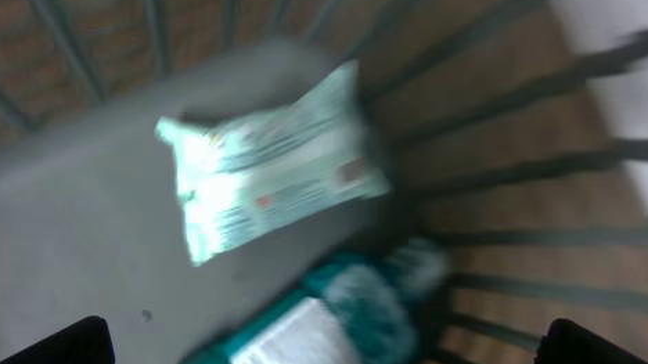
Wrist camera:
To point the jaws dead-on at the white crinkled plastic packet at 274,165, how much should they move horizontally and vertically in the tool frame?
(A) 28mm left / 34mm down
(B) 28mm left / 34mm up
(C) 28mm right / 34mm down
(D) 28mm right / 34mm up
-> (A)
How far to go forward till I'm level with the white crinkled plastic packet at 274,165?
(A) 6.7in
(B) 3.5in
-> (A)
